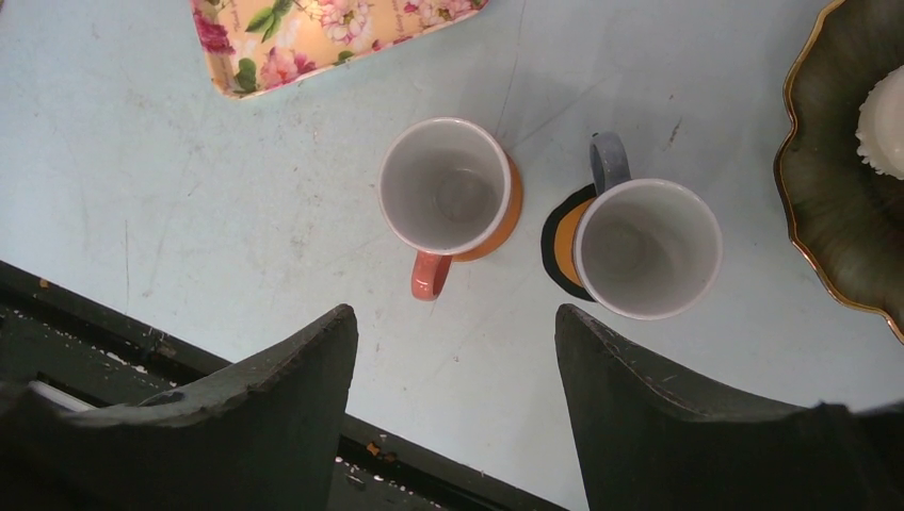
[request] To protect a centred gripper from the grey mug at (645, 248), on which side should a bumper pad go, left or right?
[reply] right
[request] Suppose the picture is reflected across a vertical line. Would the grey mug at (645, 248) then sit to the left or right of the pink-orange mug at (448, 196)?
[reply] left
